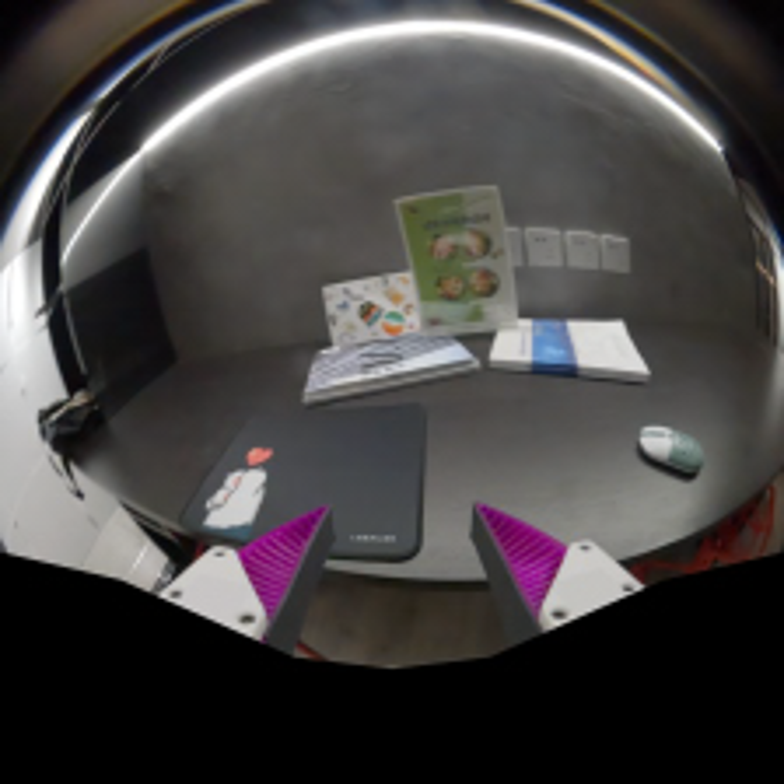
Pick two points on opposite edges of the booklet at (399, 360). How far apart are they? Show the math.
Physical size ≈ 30.0 cm
Endpoints: (308, 379), (463, 347)
Apparent size = √((463 − 308)² + (379 − 347)²) = 158 px
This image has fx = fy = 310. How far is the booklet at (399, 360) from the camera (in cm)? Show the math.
Depth = focal length × physical size ÷ apparent size = 310 × 30.0 ÷ 158 = 58.9 cm
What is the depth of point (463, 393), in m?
0.455
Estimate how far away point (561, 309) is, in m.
0.643
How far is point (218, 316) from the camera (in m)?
0.816
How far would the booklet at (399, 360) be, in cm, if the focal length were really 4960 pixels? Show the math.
Depth = focal length × physical size ÷ apparent size = 4960 × 30.0 ÷ 158 = 941.8 cm
